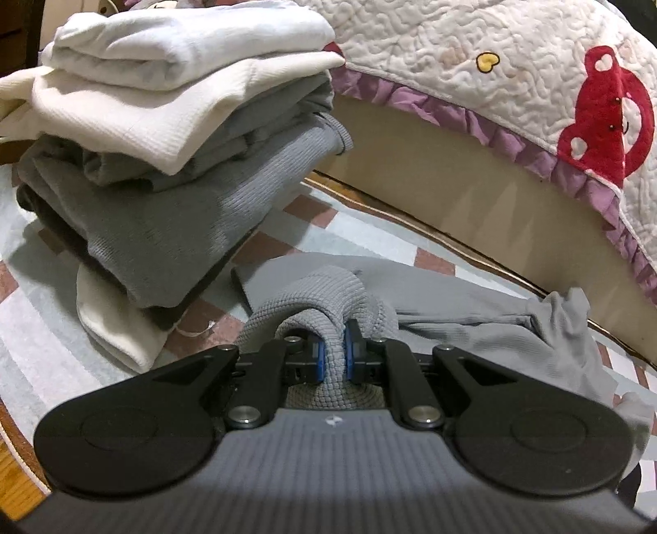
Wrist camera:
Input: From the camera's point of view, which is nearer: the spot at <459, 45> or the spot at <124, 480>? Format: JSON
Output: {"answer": "spot at <124, 480>"}
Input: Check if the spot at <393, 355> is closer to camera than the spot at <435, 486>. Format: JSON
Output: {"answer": false}
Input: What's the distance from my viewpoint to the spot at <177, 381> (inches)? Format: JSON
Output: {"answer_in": 3.1}
